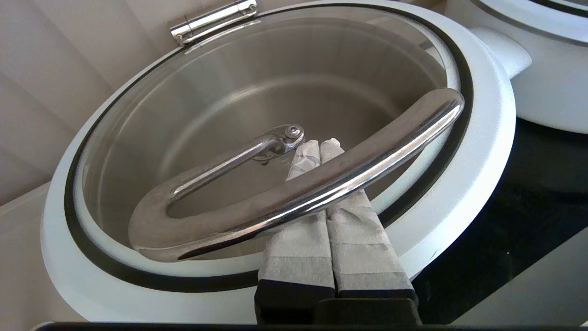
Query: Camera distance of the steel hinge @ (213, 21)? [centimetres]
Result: I'd estimate 37.7 centimetres.
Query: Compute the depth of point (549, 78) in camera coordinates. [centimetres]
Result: Roughly 29.9 centimetres from the viewpoint.
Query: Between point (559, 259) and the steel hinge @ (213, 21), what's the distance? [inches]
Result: They're about 17.8 inches apart.
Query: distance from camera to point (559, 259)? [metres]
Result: Approximately 0.278 metres.
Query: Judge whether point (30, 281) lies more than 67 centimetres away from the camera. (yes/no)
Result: no
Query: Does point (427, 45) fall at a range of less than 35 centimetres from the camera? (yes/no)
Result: yes
